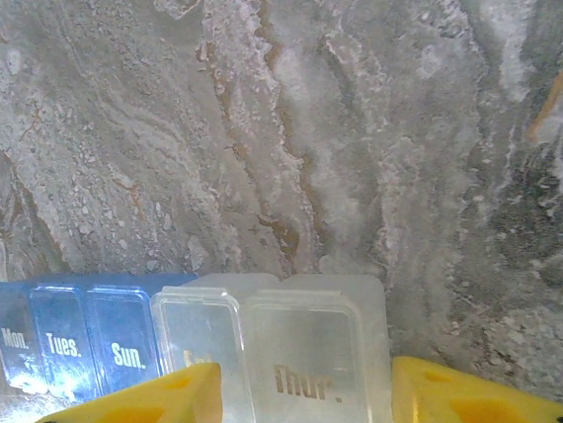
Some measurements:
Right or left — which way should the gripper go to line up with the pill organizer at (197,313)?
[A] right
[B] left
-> [B]
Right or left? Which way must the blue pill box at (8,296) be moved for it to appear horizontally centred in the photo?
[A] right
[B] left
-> [A]
